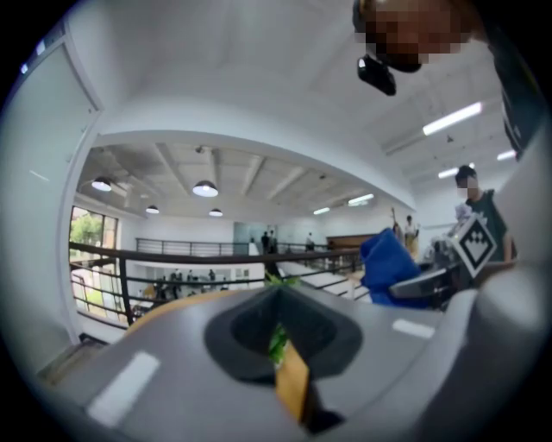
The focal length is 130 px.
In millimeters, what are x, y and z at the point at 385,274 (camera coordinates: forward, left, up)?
(181, -192, -94)

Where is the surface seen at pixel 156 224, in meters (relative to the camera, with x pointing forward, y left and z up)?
(4.152, 4.904, -0.075)

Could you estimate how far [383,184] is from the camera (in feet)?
7.18

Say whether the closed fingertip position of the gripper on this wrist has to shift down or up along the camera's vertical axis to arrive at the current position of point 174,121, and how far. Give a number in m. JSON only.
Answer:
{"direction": "up", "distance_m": 1.071}

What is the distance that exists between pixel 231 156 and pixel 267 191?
2207 millimetres

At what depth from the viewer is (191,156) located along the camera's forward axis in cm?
292.2

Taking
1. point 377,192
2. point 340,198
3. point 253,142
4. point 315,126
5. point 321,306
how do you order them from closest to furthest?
point 321,306 → point 253,142 → point 315,126 → point 377,192 → point 340,198

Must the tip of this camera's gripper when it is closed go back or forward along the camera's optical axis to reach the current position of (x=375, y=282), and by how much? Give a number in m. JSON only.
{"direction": "forward", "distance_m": 0.083}

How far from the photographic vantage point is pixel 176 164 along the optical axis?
3.07 metres

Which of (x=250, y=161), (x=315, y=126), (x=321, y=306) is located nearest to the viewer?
(x=321, y=306)

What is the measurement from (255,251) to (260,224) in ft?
4.18

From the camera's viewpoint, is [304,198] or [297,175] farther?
[304,198]

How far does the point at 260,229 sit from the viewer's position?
5.83 meters

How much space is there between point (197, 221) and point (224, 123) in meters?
4.77

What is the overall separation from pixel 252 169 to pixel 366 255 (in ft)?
13.24

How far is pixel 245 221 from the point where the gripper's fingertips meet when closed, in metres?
5.59

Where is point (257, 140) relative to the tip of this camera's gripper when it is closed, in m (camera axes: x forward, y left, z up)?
(1.111, 0.216, 0.913)

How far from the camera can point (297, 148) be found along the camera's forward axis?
1.41 meters

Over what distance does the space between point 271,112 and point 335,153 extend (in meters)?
1.07

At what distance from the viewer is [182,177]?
3.66 m

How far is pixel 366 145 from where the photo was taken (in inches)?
85.12

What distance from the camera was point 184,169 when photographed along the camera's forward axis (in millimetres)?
3367

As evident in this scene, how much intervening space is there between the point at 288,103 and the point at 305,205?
14.933 ft

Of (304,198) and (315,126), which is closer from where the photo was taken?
(315,126)

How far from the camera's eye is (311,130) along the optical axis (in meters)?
1.58

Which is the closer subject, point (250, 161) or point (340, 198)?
point (250, 161)

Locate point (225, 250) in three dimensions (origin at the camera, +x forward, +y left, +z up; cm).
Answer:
(518.1, 217.8, -120.7)
